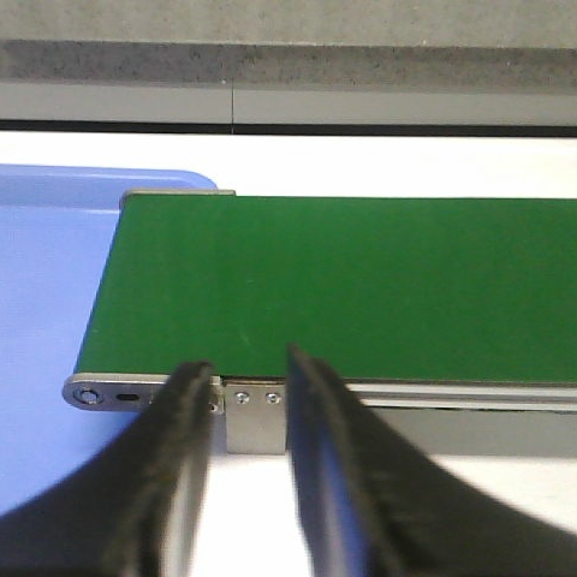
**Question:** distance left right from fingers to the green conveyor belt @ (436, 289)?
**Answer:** Right by 11.2 cm

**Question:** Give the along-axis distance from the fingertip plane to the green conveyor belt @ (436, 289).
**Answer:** 21.6 cm

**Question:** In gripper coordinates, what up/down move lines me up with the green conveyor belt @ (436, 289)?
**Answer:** Down by 6.1 cm

